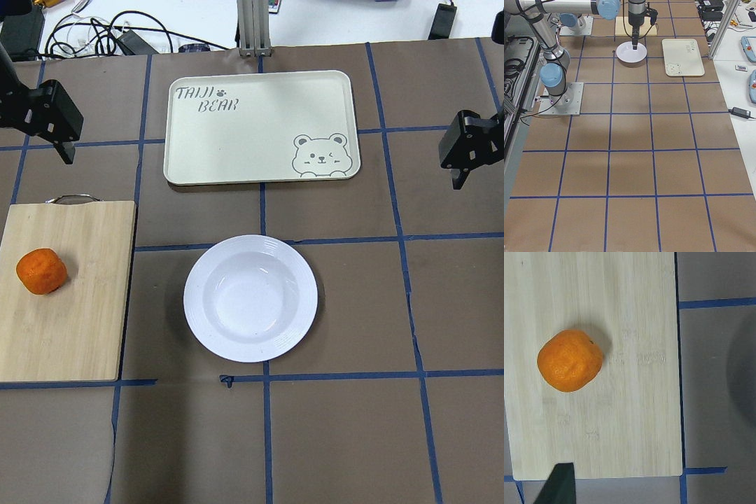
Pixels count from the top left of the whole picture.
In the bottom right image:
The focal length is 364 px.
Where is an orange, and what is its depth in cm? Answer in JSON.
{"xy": [571, 360], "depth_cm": 41.7}
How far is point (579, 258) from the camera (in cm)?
46.5
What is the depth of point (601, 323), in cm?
47.8
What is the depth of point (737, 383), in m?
0.504
